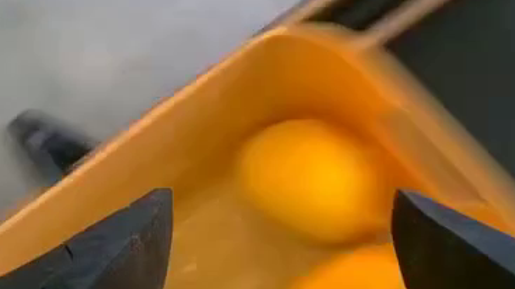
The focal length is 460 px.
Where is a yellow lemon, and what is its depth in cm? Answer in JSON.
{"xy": [308, 169], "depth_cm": 19.6}
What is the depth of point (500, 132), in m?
0.229
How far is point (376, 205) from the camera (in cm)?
19.6
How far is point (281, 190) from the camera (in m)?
0.198
